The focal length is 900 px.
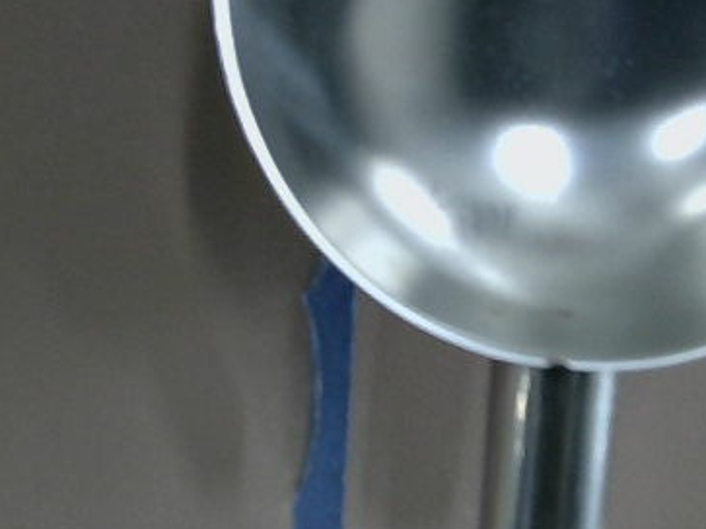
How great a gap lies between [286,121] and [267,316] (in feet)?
0.162

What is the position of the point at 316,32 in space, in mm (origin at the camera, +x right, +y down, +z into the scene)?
(-5, -34, 131)

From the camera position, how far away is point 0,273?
160 millimetres

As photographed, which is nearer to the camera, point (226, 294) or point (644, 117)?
point (644, 117)

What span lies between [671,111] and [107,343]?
0.346ft

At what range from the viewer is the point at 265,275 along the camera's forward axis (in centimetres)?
16.5

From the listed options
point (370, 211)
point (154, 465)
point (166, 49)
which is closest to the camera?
point (370, 211)

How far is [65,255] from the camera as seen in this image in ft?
0.526

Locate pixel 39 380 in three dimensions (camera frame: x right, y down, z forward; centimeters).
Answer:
(-5.7, 2.1, 16.7)

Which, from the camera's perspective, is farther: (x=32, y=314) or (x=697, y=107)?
(x=32, y=314)

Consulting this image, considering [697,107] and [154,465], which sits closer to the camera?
[697,107]

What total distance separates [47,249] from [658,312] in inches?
4.04

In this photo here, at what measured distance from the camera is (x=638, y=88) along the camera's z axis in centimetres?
13.7

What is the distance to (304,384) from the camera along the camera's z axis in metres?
0.173

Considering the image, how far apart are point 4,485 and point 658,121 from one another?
0.440 feet

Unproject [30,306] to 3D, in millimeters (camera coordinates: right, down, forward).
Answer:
(-57, 7, 163)

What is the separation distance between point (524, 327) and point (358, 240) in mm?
27

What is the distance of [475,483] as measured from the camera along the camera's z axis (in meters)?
0.183

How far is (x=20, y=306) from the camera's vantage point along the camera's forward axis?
16.3 centimetres

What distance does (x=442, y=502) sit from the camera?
18.4 cm

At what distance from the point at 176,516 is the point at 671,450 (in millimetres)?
101

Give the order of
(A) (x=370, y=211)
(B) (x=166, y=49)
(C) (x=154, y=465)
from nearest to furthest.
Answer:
1. (A) (x=370, y=211)
2. (B) (x=166, y=49)
3. (C) (x=154, y=465)

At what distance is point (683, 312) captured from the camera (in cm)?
13.1
